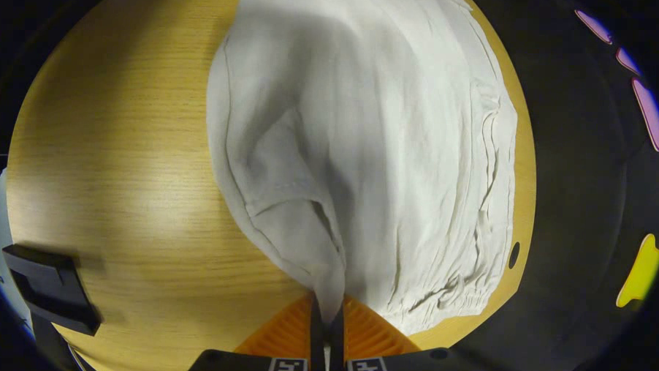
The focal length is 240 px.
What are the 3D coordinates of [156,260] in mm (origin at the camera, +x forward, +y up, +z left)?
(98, -47, 96)

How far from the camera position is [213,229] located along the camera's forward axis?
113mm

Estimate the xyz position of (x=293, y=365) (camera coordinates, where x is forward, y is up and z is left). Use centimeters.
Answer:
(5.7, -7.0, 1.2)

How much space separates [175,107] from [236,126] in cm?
4.0

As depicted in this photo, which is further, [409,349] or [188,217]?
[188,217]

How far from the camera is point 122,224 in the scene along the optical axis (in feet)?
0.290

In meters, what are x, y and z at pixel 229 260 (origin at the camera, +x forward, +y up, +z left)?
(0.117, -0.047, 0.056)

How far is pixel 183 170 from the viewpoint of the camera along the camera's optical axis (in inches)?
4.11

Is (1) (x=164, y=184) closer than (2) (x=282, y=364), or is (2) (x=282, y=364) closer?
(2) (x=282, y=364)

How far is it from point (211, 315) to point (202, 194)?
8.6 centimetres

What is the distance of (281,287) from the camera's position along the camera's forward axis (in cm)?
13.1

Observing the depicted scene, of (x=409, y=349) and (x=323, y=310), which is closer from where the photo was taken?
(x=409, y=349)

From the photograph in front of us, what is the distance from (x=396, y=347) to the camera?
7.3cm

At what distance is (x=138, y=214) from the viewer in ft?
0.306

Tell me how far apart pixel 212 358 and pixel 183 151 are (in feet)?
0.360

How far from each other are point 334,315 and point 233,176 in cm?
9.7

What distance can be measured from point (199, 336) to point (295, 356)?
8.8 centimetres

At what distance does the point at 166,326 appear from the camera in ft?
0.312

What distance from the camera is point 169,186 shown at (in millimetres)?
102

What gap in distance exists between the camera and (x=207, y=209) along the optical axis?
0.111m

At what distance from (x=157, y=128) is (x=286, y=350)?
136 millimetres

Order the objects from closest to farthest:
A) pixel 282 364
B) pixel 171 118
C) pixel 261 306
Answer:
pixel 282 364 → pixel 171 118 → pixel 261 306

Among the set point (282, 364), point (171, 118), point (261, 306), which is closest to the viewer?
point (282, 364)
